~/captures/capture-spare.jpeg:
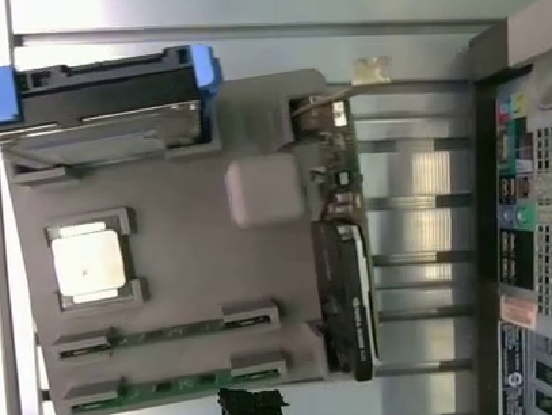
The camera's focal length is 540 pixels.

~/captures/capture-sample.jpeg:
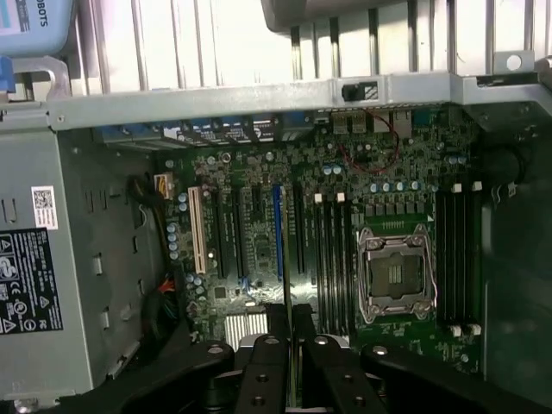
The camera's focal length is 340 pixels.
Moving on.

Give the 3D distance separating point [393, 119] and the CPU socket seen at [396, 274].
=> about 0.157 m
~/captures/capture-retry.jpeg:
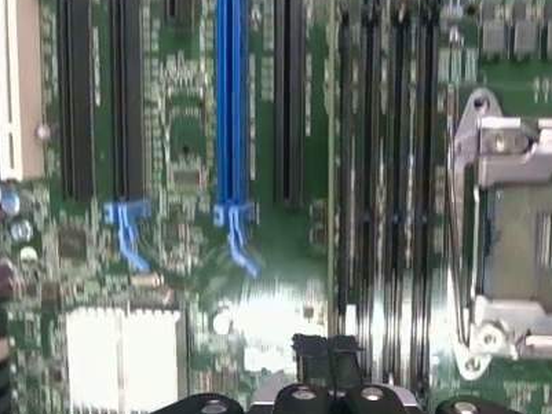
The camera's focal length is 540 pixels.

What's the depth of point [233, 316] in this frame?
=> about 0.211 m
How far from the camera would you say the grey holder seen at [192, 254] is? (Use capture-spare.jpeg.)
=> about 0.351 m
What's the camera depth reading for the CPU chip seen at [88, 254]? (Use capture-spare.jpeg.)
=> about 0.329 m
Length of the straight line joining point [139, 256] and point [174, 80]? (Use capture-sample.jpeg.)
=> about 0.182 m
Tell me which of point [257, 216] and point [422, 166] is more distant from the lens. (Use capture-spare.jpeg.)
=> point [422, 166]
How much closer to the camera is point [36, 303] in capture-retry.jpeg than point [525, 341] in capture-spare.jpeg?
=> 0.153 m
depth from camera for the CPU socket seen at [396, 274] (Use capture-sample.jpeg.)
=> about 0.353 m
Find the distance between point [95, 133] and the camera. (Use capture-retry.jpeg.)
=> about 0.211 m
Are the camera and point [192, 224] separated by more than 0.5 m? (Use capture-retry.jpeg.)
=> no
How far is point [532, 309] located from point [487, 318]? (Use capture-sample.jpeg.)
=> about 0.069 m
